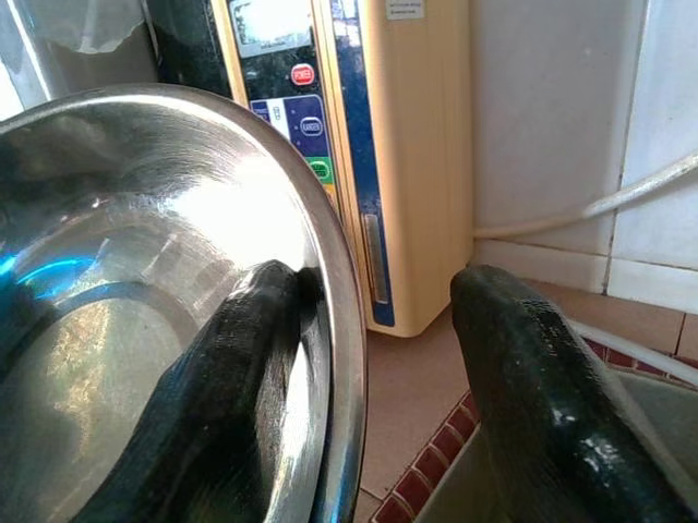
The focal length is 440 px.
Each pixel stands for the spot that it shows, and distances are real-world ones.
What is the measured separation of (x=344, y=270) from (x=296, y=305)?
1.3cm

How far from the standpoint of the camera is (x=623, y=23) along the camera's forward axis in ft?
0.991

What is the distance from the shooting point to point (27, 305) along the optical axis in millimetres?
150

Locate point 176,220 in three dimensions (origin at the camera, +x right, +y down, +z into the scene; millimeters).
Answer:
(-57, -11, 143)

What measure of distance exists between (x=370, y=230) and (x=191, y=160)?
0.585 feet

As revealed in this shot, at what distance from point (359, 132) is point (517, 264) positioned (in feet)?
0.770

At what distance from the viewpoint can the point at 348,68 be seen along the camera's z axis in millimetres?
255

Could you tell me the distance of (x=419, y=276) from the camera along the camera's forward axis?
31.2 centimetres

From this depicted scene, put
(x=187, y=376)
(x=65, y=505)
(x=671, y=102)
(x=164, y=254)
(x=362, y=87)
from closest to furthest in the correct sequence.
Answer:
(x=187, y=376)
(x=65, y=505)
(x=164, y=254)
(x=362, y=87)
(x=671, y=102)

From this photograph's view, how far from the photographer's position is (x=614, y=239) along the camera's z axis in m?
0.357

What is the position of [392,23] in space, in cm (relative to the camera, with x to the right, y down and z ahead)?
(2.5, -12.8, 24.0)

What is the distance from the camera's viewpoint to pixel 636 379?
0.300 meters

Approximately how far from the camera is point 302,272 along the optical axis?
102 mm

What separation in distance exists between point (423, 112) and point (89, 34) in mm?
273

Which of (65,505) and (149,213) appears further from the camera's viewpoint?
(149,213)

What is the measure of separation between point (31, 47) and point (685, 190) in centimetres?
49.5

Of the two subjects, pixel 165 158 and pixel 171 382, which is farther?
pixel 165 158

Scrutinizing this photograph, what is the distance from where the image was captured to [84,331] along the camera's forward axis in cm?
14.4

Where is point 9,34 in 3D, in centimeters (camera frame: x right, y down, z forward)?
(-25.9, -16.8, 33.3)

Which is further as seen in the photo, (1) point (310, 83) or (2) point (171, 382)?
(1) point (310, 83)

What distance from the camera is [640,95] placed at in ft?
1.017

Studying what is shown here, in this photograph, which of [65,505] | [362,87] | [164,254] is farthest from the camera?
[362,87]

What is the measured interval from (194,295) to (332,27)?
187 millimetres
